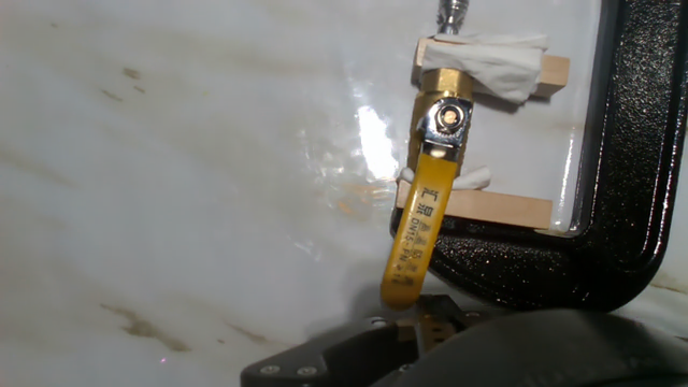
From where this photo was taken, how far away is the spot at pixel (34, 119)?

0.282 meters.

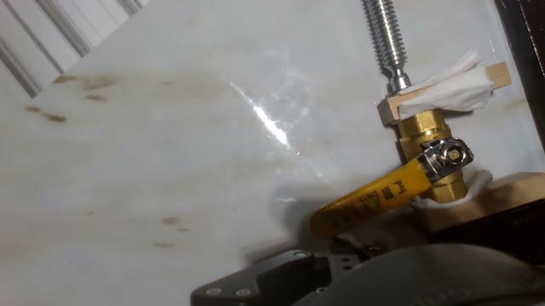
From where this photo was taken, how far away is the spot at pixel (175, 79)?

0.268 meters.

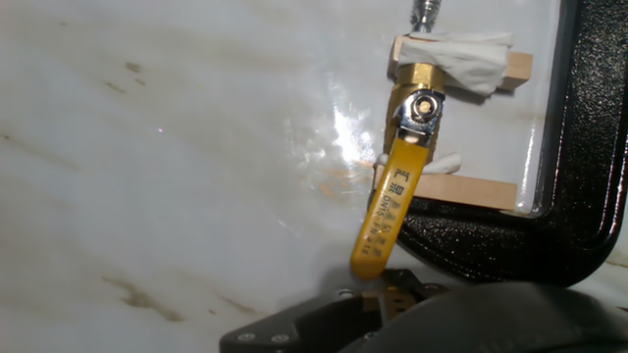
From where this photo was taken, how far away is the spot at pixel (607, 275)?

0.259 meters.

